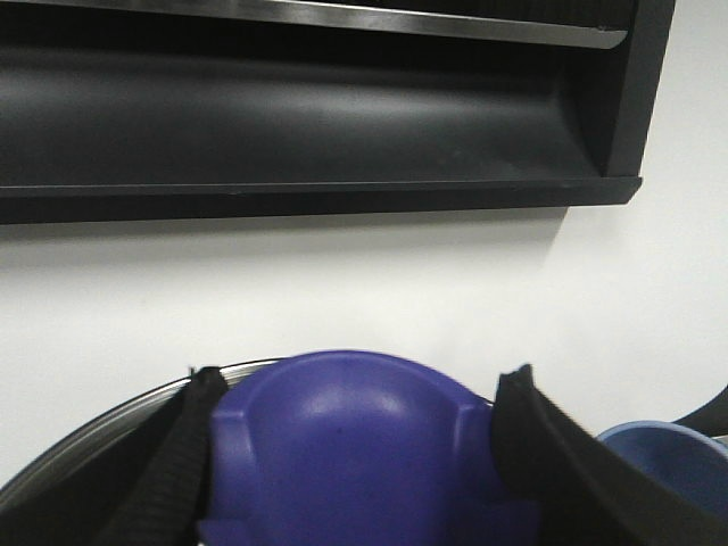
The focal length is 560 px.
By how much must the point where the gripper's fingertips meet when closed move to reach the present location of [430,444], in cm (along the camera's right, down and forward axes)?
(1.3, 0.5, -0.7)

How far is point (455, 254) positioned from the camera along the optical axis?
0.49 meters

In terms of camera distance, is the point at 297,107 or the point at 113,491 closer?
the point at 113,491

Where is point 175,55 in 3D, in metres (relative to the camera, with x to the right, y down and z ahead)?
(-0.121, -0.125, 0.360)

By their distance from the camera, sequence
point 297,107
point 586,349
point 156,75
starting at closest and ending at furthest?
1. point 156,75
2. point 297,107
3. point 586,349

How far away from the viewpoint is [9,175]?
1.044 feet

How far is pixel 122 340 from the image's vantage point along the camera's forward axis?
412mm

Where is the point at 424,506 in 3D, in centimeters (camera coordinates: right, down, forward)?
(1.1, 4.8, 10.6)

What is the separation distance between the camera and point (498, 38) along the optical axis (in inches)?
15.21

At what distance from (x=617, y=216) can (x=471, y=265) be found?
0.16 meters

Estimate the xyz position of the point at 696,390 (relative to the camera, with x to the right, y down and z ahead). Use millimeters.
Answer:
(374, 158, 638)

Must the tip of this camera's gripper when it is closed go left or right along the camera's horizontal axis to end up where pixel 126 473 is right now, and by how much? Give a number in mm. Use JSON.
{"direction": "left", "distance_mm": 30}

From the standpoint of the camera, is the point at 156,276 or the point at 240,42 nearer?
the point at 240,42

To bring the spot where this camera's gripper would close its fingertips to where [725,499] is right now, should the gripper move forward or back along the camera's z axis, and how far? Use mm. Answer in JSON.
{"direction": "forward", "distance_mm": 159}

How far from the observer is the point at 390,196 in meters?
0.38

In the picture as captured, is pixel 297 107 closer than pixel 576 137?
Yes

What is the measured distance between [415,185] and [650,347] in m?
0.37

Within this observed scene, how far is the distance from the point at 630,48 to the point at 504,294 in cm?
22.5

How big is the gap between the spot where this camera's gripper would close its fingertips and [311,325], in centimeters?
34.8

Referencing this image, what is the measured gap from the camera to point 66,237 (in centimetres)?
38.5

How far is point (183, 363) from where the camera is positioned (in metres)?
0.43

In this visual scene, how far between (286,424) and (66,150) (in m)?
0.29

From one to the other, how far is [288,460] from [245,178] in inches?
10.75

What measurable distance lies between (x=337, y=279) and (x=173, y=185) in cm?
16.7

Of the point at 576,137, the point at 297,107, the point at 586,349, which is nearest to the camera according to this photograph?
the point at 297,107

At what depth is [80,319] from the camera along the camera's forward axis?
39.9cm

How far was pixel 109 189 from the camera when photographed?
323 mm
